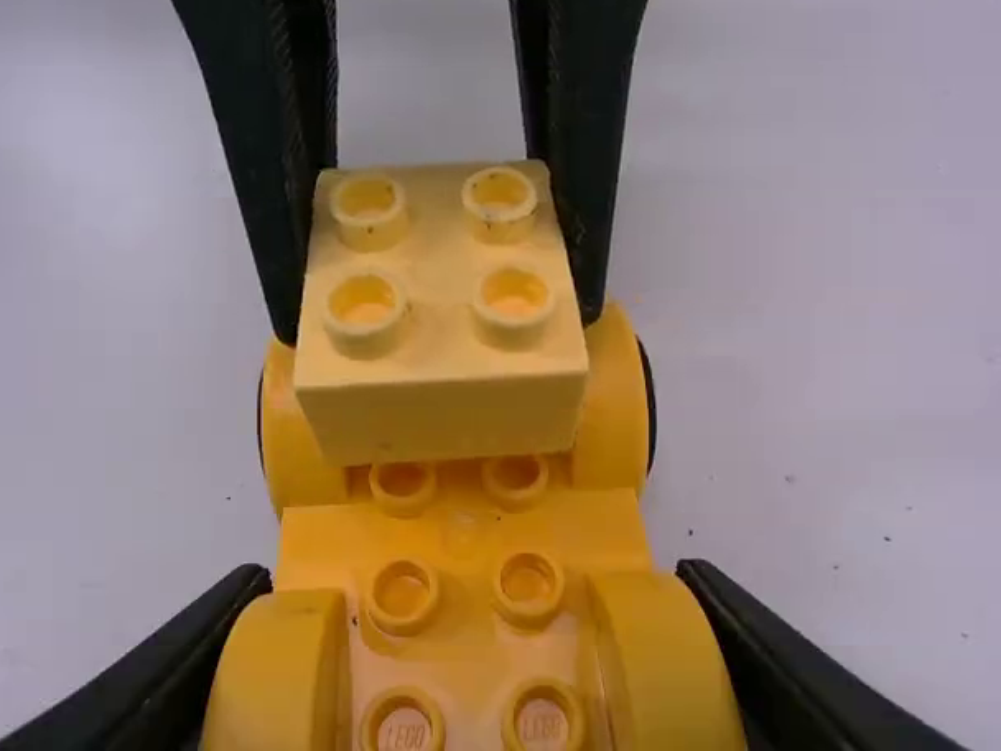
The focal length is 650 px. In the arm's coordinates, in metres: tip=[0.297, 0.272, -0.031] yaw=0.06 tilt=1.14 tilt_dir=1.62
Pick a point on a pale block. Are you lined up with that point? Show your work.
Pale block: pixel (442, 419)
Going straight down, the gripper lands at: (480, 600)
Error right in the picture ≈ -0.005 m
Error up in the picture ≈ 0.009 m
Picture right, in the arm's axes = (cos(yaw), sin(yaw)) = (cos(0.06), sin(0.06)) = (0.998, 0.060)
Picture up, in the arm's axes = (-sin(yaw), cos(yaw)) = (-0.060, 0.998)
Move = error right × picture right + error up × picture up = -0.005 × (0.998, 0.060) + 0.009 × (-0.060, 0.998) = (-0.006, 0.009) m
New position = tip + move = (0.297, 0.272) + (-0.006, 0.009) = (0.291, 0.281) m
Length of the move = √((-0.006)² + 0.009²) = 0.011 m
Lined up (within 0.02 m)? 0.011 < 0.02, so yes
